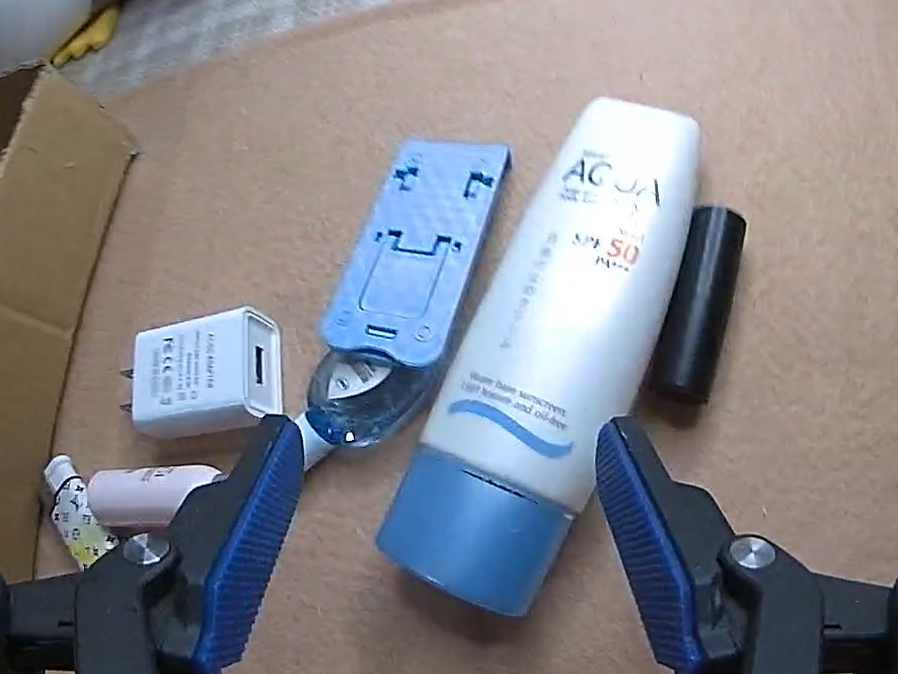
- Would the box seen at (18, 293) be on the left or right hand side of a person facing the camera head-on?
- Right.
- For someone being photographed and looking back at this camera, is the small patterned tube seen at (74, 511) on their left or right?
- Right.
- To find the small patterned tube seen at (74, 511) in the image after spotting the black cylinder seen at (696, 313), should I look left or right?
- Left.
- If the white charger were dragged vertically to the bottom of the photo, would the bottom-left quarter contain it?
- Yes.
- Which way do you tap the white charger, right or left in this view, to open the gap between it and the black cylinder seen at (696, 313)?
- Left.
